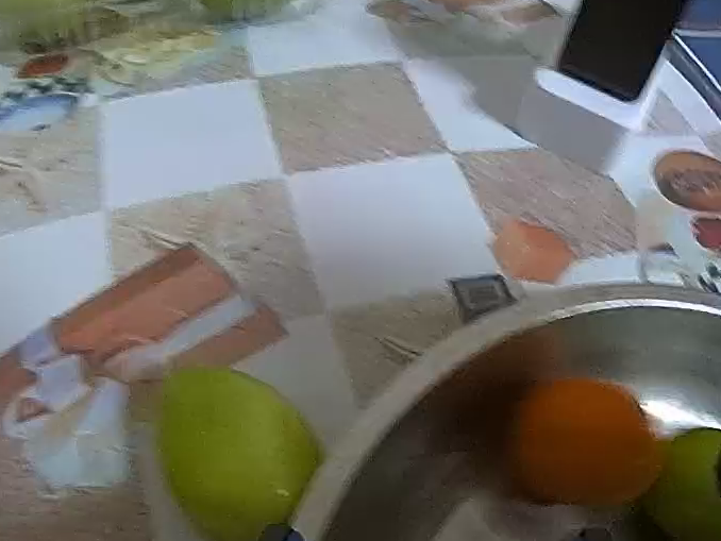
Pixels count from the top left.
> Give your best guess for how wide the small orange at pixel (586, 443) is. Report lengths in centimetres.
Approximately 3.7 cm
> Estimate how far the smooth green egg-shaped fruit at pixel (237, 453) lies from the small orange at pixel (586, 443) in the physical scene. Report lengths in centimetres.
Approximately 8.3 cm
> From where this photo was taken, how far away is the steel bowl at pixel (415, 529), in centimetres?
Approximately 17.0 cm
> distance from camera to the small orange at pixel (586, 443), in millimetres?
Approximately 156 mm
